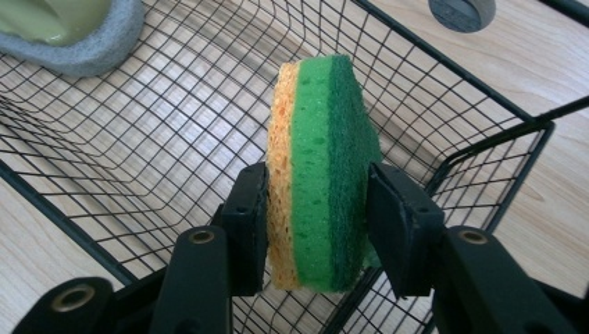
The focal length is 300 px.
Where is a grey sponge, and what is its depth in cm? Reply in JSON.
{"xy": [90, 57], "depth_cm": 18.5}
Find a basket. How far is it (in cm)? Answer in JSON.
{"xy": [129, 144], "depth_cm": 19.2}
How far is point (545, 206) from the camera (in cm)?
18.8
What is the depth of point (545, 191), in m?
0.190
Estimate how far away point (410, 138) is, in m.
0.195
